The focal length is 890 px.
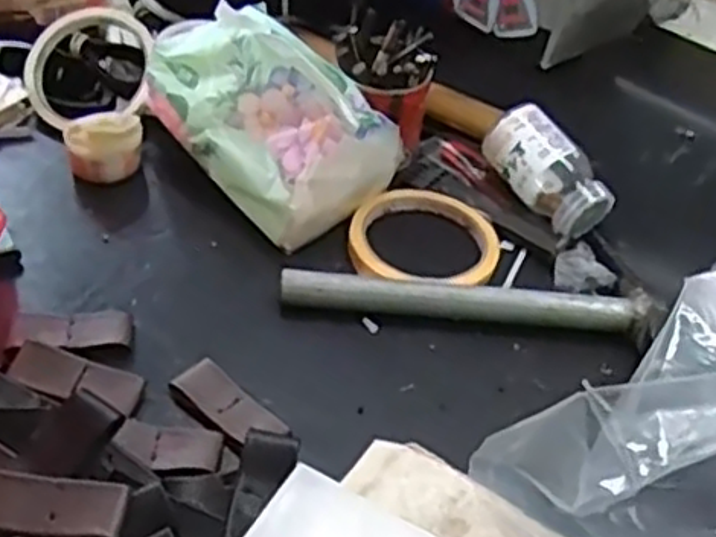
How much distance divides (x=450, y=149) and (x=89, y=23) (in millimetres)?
271

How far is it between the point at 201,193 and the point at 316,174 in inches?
4.00

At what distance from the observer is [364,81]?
1.865 feet

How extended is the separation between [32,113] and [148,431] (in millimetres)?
285

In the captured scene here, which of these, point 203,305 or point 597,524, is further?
point 203,305

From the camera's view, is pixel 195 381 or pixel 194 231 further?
pixel 194 231

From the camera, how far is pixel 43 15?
66.8 cm

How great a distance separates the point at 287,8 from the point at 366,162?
7.35 inches

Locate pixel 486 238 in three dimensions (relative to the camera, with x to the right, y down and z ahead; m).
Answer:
(0.082, -0.019, 0.573)

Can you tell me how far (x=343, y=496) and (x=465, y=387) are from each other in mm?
140

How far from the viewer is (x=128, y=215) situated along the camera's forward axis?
22.05 inches

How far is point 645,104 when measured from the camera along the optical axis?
0.61 metres

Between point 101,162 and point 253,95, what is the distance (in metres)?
0.11

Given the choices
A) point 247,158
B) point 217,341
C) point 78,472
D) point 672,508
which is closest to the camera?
point 78,472

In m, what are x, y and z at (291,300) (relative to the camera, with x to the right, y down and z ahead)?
(-0.037, 0.018, 0.503)

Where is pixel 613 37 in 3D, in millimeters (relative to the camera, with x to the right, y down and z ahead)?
(182, -165, 641)

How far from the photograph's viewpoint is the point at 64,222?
548mm

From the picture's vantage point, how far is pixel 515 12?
0.59 metres

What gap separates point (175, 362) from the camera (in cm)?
47.1

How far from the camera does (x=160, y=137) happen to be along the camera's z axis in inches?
24.45

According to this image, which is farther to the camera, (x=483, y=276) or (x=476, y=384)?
(x=483, y=276)

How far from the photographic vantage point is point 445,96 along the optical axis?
651 millimetres

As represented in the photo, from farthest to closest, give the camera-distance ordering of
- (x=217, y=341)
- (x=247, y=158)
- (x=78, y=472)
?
(x=247, y=158) → (x=217, y=341) → (x=78, y=472)
